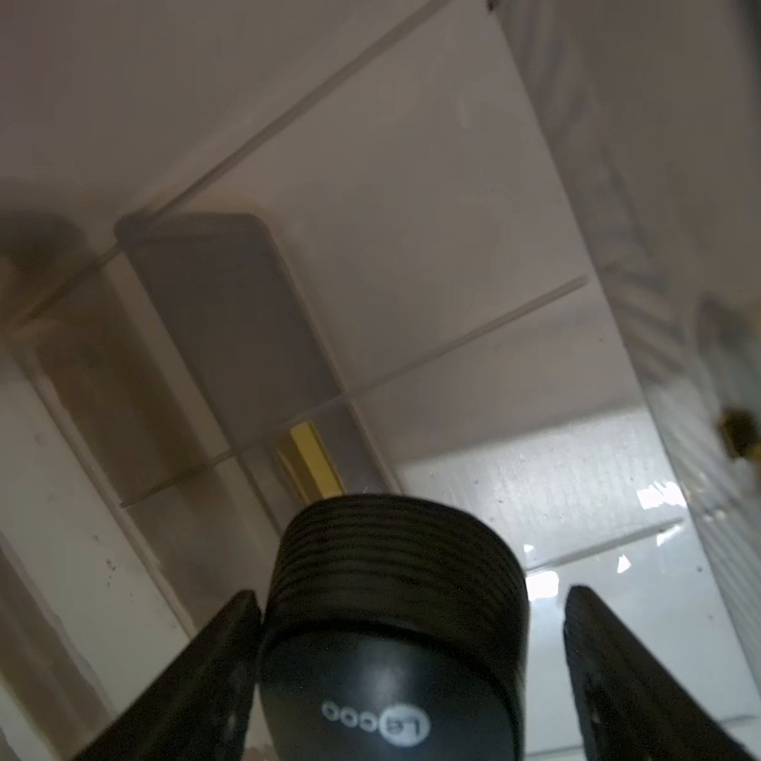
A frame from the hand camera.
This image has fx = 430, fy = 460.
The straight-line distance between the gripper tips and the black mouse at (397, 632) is 1.0in.
